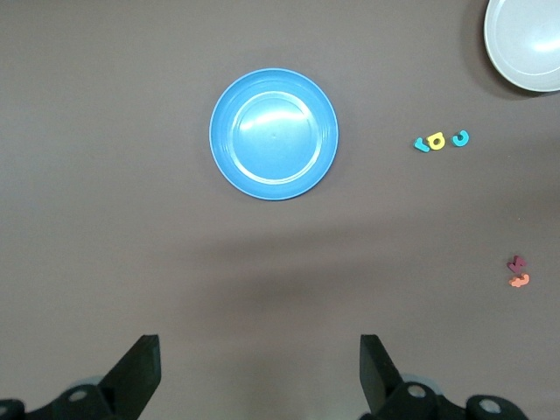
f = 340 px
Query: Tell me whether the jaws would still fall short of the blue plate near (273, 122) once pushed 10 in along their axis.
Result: Yes.
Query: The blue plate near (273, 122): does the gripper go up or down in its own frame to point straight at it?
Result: Up.
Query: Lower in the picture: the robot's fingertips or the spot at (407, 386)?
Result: The spot at (407, 386).
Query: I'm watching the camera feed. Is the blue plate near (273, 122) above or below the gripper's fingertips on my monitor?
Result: Above.
